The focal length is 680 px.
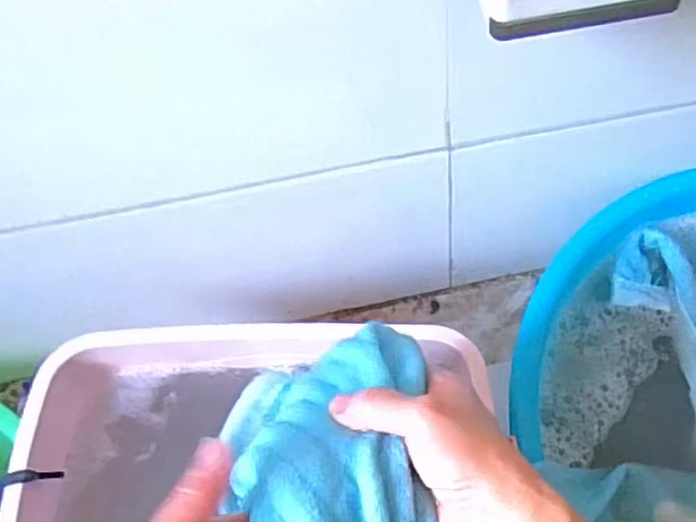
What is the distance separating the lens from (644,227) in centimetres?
75.7

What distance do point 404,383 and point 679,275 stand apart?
0.49 m

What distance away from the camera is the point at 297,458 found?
13.19 inches

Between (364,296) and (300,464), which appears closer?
(300,464)

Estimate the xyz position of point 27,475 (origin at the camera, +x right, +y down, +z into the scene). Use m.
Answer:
(-0.272, 0.191, 0.641)

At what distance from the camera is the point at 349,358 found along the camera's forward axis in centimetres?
40.2

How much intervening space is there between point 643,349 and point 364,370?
44.4cm

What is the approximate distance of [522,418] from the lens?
639 millimetres

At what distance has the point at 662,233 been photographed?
752 millimetres

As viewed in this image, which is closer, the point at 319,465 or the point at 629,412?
the point at 319,465

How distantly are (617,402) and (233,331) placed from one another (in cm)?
43.4

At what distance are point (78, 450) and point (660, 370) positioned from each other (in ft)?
1.94

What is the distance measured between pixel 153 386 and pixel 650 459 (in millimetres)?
517

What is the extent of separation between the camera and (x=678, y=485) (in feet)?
2.06

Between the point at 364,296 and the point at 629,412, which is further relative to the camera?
the point at 364,296

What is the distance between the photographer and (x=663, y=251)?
0.74 meters

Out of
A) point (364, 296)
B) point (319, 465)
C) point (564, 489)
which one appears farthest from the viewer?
point (364, 296)

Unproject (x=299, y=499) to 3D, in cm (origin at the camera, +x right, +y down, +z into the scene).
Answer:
(-2.2, 11.2, 31.6)

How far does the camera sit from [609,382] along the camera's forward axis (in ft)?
2.25

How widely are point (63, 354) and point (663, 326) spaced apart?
612 millimetres

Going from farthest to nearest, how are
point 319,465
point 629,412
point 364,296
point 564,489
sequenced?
point 364,296 → point 629,412 → point 564,489 → point 319,465

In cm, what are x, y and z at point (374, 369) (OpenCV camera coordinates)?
(1.6, 6.2, 38.5)

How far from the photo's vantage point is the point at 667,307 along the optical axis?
713mm
